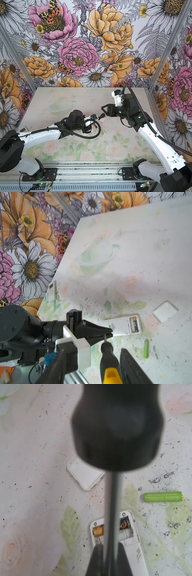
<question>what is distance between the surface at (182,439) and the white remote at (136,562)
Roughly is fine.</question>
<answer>149 millimeters</answer>
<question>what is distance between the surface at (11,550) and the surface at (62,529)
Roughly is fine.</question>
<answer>82 millimeters</answer>
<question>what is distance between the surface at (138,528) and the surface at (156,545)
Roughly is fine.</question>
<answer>25 millimeters</answer>
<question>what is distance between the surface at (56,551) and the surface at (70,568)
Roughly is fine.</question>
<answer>28 millimeters</answer>
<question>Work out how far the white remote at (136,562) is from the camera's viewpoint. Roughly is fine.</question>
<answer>192 millimeters</answer>
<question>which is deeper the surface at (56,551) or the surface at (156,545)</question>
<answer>the surface at (56,551)</answer>
